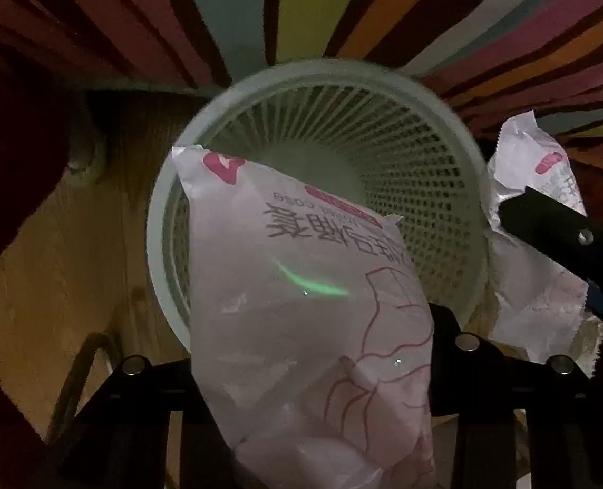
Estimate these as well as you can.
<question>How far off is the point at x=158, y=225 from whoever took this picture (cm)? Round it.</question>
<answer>18 centimeters.</answer>
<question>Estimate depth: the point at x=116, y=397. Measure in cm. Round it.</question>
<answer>7 centimeters.</answer>
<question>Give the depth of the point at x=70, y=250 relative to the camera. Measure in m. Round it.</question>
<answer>0.39 meters.</answer>
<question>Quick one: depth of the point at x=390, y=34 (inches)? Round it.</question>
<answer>5 inches.</answer>
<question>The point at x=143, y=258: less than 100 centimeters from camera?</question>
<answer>Yes.</answer>
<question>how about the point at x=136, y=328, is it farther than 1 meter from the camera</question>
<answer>No.</answer>
